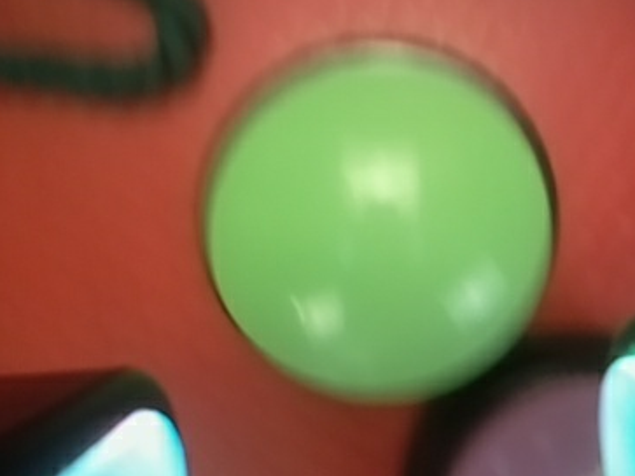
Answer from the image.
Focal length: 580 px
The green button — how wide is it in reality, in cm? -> 7.3
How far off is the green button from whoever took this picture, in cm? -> 11.7
